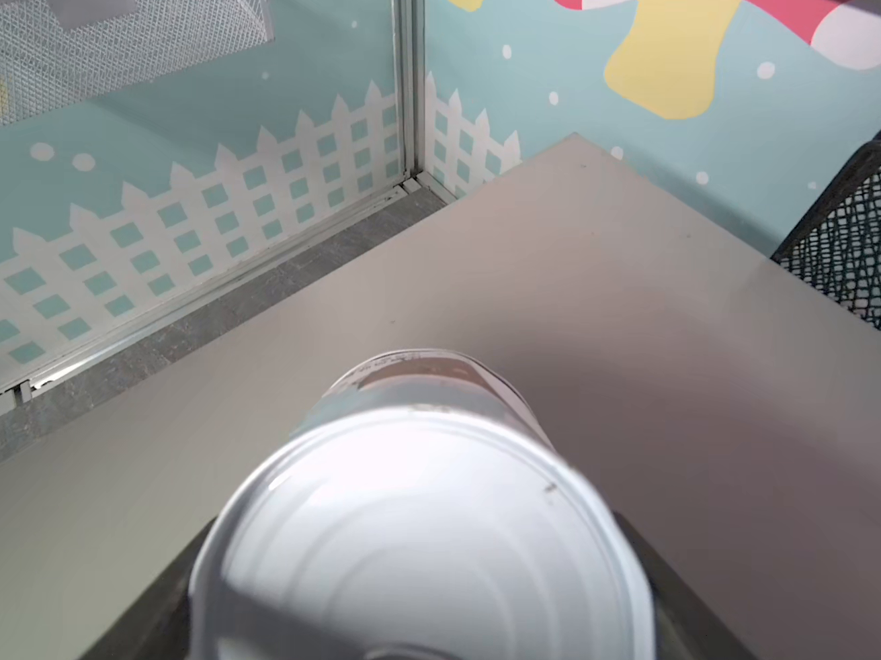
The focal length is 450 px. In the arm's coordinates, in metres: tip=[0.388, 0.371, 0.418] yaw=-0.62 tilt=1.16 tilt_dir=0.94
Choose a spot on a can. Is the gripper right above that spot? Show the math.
Can: pixel (417, 566)
Spot straight below the gripper: (413, 547)
Error right in the image: about 0.001 m
Error up in the image: about -0.007 m
Image right, in the arm's axes = (cos(yaw), sin(yaw)) = (cos(-0.62), sin(-0.62)) = (0.814, -0.581)
Image up, in the arm's axes = (-sin(yaw), cos(yaw)) = (0.581, 0.814)
Move = error right * image right + error up * image up = 0.001 * (0.814, -0.581) + (-0.007) * (0.581, 0.814) = (-0.003, -0.006) m
Goal = tip + move = (0.388, 0.371) + (-0.003, -0.006) = (0.385, 0.365) m
Distance to move = sqrt((-0.003)^2 + (-0.006)^2) = 0.007 m
Lined up (within 0.02 m)? 0.007 < 0.02, so yes
